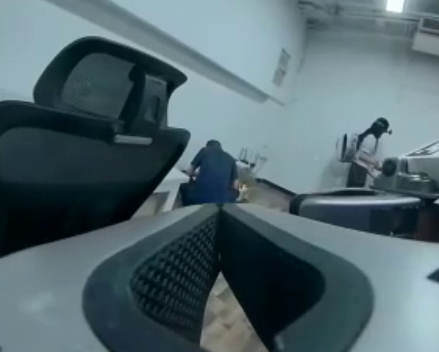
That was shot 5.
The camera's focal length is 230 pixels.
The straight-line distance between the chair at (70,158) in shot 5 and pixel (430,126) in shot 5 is 3.9m.
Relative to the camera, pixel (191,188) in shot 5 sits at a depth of 2.2m.
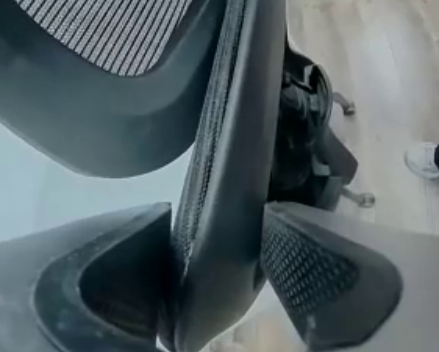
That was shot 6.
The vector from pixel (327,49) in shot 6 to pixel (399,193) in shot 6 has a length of 0.8m.
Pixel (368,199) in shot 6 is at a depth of 0.9m.
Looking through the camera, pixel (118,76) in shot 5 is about 0.4m away.
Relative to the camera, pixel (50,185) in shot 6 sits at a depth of 1.0m.
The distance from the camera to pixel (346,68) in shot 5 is 3.0m.
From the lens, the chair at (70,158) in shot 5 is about 0.4m away.
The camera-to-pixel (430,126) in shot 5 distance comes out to 2.6m.
